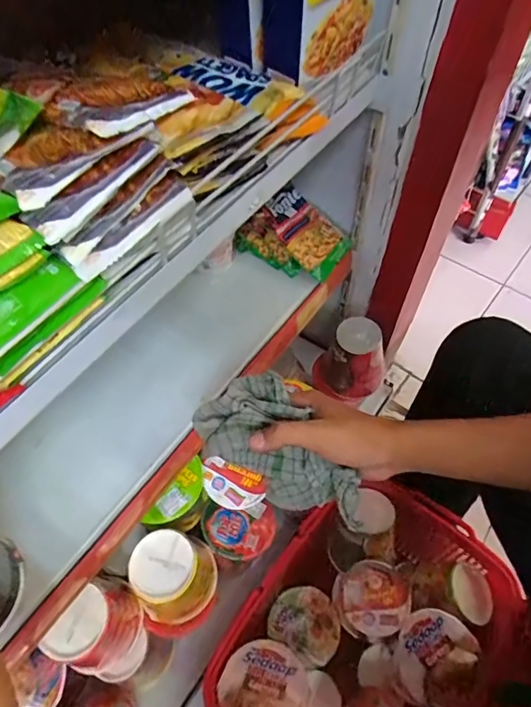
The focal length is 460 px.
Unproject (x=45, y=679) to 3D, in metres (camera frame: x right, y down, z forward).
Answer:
(-0.259, 0.385, 0.542)

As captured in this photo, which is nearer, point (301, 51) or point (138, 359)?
point (301, 51)

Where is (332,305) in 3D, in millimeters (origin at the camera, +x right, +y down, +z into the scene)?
(122, -89, 842)

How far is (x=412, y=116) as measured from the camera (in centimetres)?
51.8

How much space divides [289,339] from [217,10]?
0.40 meters

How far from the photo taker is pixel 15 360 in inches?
10.91

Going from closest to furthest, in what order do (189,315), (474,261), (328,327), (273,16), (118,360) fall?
(273,16), (118,360), (189,315), (328,327), (474,261)

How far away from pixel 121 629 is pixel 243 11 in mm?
672

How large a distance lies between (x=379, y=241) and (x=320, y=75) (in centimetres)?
28.0

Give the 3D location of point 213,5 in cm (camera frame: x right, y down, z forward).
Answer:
(-4.7, -31.7, 41.8)

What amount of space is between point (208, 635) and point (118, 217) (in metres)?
0.63

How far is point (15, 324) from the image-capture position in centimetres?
27.2

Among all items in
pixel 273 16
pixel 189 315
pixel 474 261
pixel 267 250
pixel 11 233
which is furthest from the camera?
pixel 474 261

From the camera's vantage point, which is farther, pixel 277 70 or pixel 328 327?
pixel 328 327

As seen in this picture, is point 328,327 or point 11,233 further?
point 328,327

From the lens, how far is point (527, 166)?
122.0 centimetres

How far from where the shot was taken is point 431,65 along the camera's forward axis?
1.450ft

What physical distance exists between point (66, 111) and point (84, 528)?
0.40 m

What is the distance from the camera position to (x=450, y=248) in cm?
134.2

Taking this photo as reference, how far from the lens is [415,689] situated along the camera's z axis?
1.830 feet

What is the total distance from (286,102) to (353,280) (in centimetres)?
42.1

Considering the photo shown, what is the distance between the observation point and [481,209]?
123.0cm

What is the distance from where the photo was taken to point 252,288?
74.3 cm
